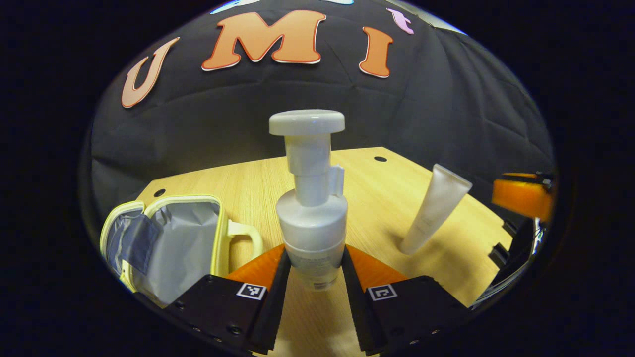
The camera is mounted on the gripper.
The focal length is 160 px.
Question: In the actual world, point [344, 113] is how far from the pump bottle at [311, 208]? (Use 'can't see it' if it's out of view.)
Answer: 0.586m

